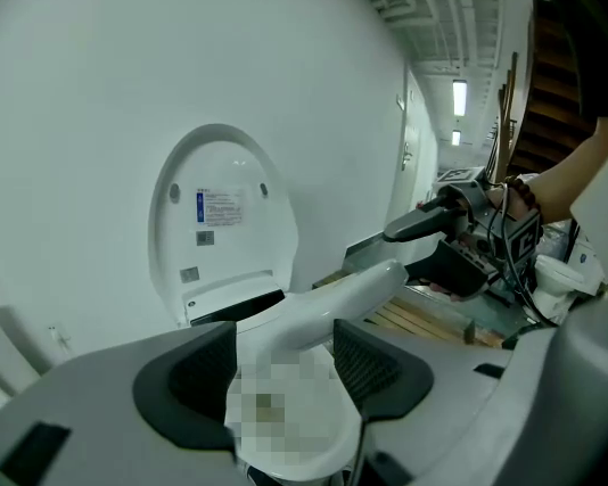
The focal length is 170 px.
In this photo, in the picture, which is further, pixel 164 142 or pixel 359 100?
pixel 359 100

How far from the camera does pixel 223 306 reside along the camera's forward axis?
44.7 centimetres

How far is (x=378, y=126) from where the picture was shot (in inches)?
44.33

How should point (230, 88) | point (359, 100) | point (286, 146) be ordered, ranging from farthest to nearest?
point (359, 100) > point (286, 146) > point (230, 88)

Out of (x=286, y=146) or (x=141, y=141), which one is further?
(x=286, y=146)

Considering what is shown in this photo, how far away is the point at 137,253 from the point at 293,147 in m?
0.676

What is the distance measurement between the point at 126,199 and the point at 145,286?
0.285 m

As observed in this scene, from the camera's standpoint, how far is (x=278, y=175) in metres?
0.514

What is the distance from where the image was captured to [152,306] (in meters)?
0.453

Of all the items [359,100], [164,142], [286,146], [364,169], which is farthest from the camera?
[364,169]

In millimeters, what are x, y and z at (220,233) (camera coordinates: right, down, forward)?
(-240, -26, 462)

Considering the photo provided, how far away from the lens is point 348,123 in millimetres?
868

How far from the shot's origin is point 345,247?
1326 millimetres

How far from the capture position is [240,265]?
52.1 centimetres

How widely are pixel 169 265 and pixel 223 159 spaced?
1.092 feet

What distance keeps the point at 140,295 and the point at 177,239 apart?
0.902 ft

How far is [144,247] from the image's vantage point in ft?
1.224

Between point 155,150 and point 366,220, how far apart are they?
1.440 m

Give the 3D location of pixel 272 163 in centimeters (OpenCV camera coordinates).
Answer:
(-9.3, -24.6, 49.5)

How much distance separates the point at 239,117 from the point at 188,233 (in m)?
0.398

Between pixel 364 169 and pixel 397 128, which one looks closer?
pixel 364 169

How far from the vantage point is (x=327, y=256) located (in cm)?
116.7

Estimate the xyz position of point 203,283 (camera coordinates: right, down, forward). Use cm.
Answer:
(-28.9, 12.1, 44.4)
